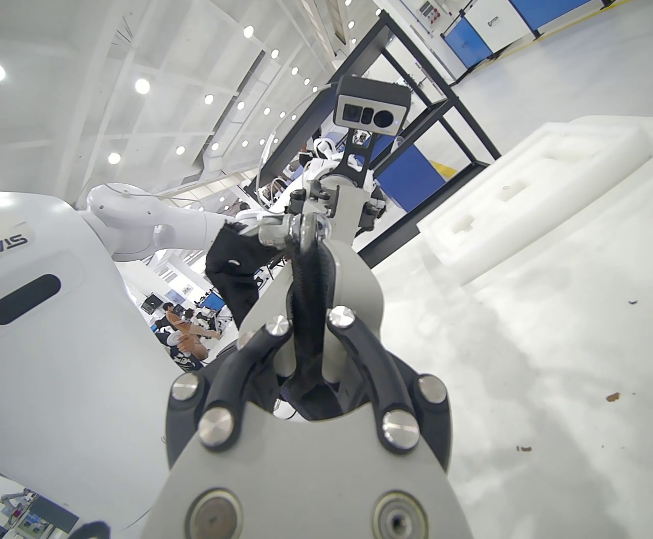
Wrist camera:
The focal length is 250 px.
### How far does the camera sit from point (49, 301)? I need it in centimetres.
25.0

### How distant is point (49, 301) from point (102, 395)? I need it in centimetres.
11.9

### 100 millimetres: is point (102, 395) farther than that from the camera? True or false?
True.

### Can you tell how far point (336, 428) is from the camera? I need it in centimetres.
5.9

